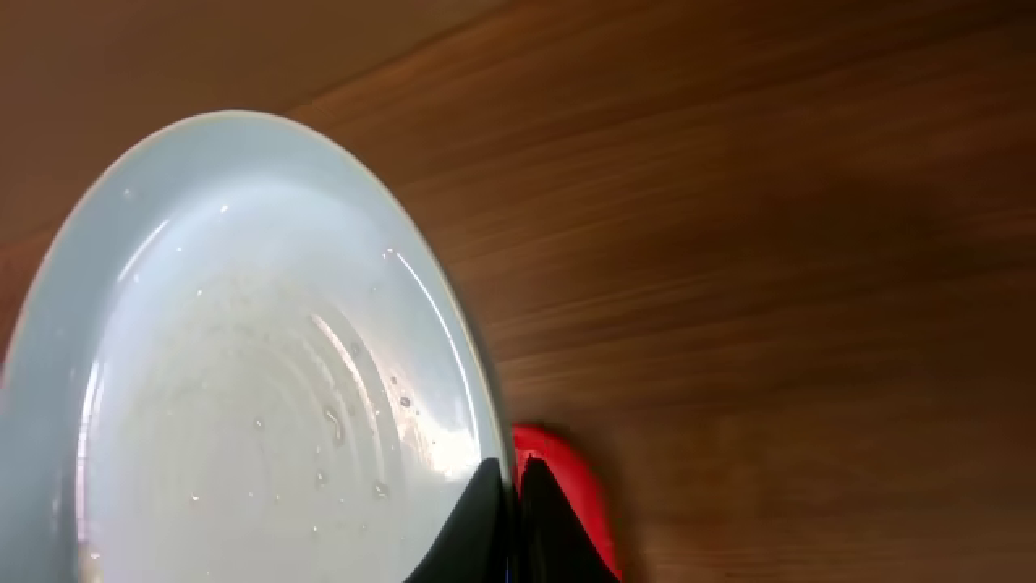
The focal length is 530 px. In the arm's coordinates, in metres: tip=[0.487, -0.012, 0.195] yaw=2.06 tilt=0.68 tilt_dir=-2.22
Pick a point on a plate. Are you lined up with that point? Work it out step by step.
Plate: at (250, 421)
Spot straight below the gripper: (637, 418)
Offset right in the image ≈ -0.081 m
Offset up in the image ≈ 0.007 m
Image right, in the arm's axes = (cos(yaw), sin(yaw)) = (cos(2.06), sin(2.06)) = (-0.470, 0.883)
Image up, in the arm's axes = (-sin(yaw), cos(yaw)) = (-0.883, -0.470)
Move = offset right · image right + offset up · image up = -0.081 · (-0.470, 0.883) + 0.007 · (-0.883, -0.470) = (0.032, -0.075) m
Goal = tip + move = (0.487, -0.012) + (0.032, -0.075) = (0.519, -0.087) m
Distance to move = √(0.032² + (-0.075)²) = 0.082 m
Lined up (within 0.02 m)? 0.082 ≥ 0.02, so no
